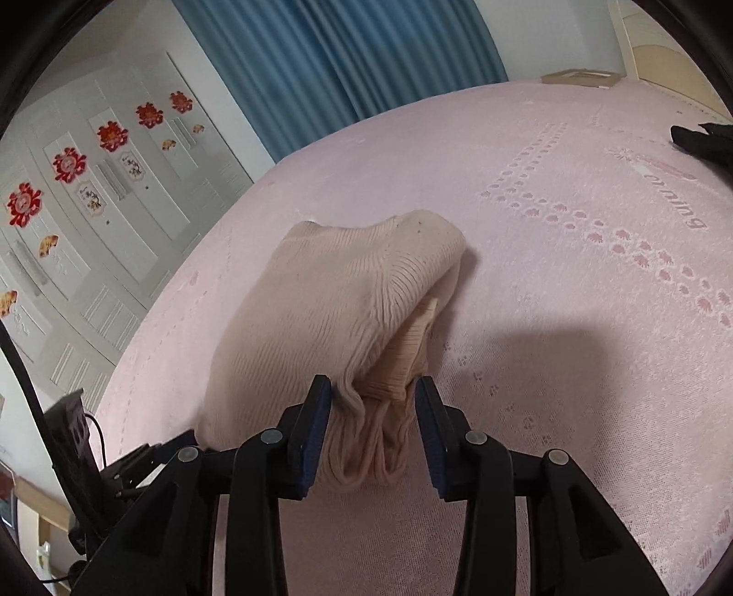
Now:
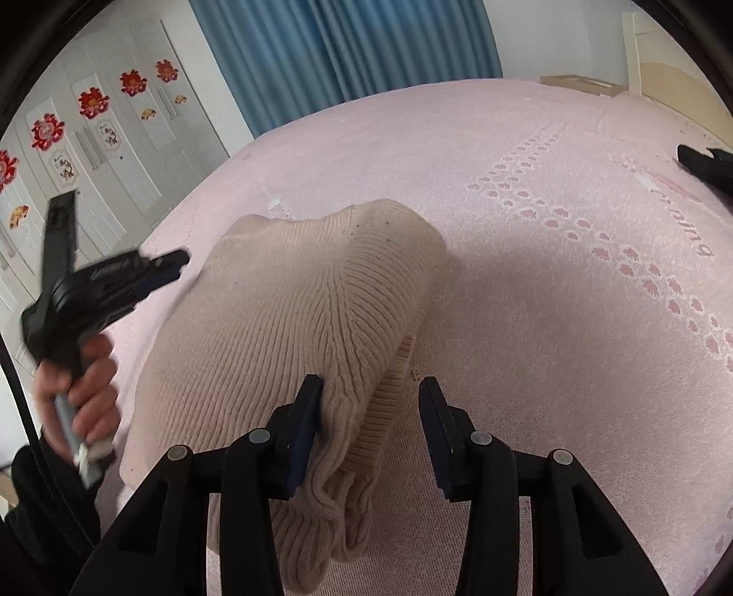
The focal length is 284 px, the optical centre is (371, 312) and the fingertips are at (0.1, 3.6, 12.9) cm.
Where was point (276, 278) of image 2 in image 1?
[332, 276]
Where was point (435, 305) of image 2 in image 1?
[457, 294]
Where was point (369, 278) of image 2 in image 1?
[406, 275]
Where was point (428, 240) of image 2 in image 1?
[451, 241]
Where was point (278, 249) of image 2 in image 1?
[332, 252]
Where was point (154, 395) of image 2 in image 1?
[227, 373]
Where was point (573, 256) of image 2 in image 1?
[571, 242]
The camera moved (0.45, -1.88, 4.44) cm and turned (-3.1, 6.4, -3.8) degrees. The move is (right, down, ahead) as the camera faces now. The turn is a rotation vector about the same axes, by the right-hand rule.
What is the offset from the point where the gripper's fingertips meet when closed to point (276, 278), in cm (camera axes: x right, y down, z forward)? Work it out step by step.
Match in image 1: (332, 276)
Lens distortion: too large to triangulate
Depth by eye ≈ 17.7 cm
Right of the camera ≈ -6.2 cm
Down from the camera ≈ -2.2 cm
From the fingertips = (right, down, depth) - fingertips = (-6.2, -2.2, 17.7) - (0.1, 3.6, 12.9) = (-6.3, -5.8, 4.8) cm
Is that point where the fingertips would close? no
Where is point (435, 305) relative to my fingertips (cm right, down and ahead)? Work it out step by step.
Match in image 1: (457, 294)
Lens distortion: small
With the camera's turn undone = (457, 294) rotated by (3.1, -6.4, 3.8) degrees = (425, 284)
Shift in y = 284 - 305 = -21 px
Pixels from centre = 284 - 312 = -28 px
Depth = (focal length × move down - pixels from centre × move ahead) / shift = (284 × (-1.88) - (-28) × 4.44) / (-21) = (-533.92 - (-124.32)) / (-21) = -409.6 / (-21) = 19.5 cm
Right of the camera = (x - centre x) × depth / focal length = (435 - 371) × 19.5 / 284 = 4.4 cm
Down from the camera = (y - centre y) × depth / focal length = (305 - 312) × 19.5 / 284 = -0.5 cm
From the fingertips = (right, down, depth) - fingertips = (4.4, -0.5, 19.5) - (0.1, 3.6, 12.9) = (4.3, -4.1, 6.6) cm
Is that point where the fingertips would close? no
